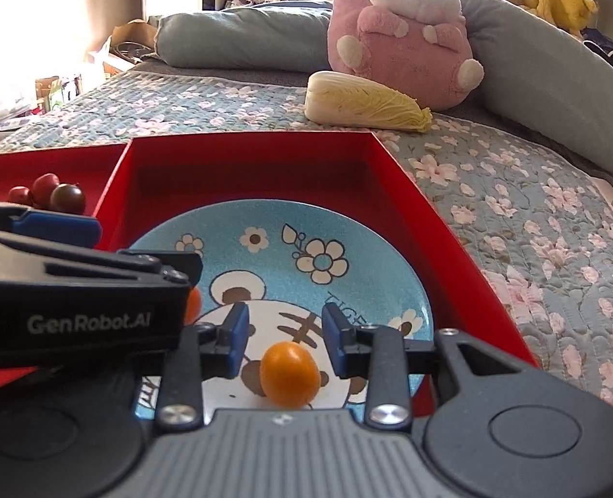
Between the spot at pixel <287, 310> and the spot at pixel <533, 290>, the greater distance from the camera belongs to the spot at pixel <533, 290>.
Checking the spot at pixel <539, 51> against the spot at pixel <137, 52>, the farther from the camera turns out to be the spot at pixel <137, 52>.
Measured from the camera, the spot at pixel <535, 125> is 61.3 cm away.
